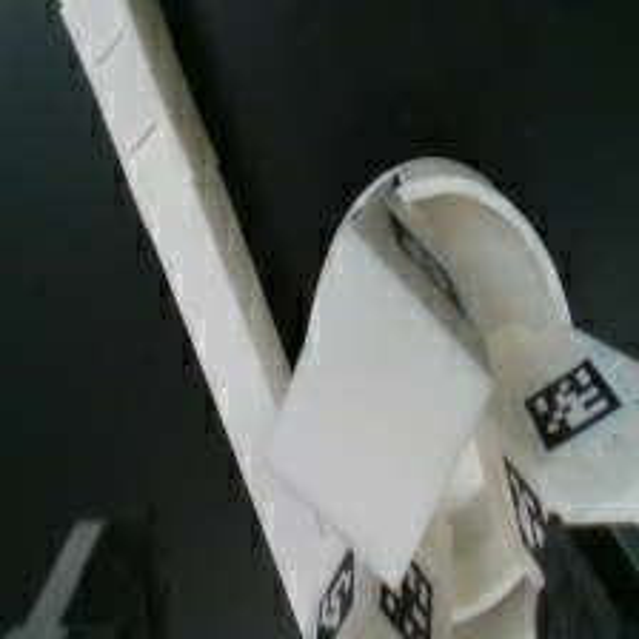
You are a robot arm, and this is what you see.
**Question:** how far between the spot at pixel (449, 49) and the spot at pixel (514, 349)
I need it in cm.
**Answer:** They're about 6.9 cm apart.

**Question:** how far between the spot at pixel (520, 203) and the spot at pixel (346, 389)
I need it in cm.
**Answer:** They're about 12.4 cm apart.

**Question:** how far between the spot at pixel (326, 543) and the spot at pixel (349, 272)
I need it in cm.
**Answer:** They're about 10.6 cm apart.

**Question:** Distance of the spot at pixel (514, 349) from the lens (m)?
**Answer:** Close to 0.163 m.

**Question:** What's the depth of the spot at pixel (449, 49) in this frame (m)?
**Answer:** 0.176 m or so.

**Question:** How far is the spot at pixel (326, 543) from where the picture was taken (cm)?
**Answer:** It's roughly 17.6 cm from the lens.

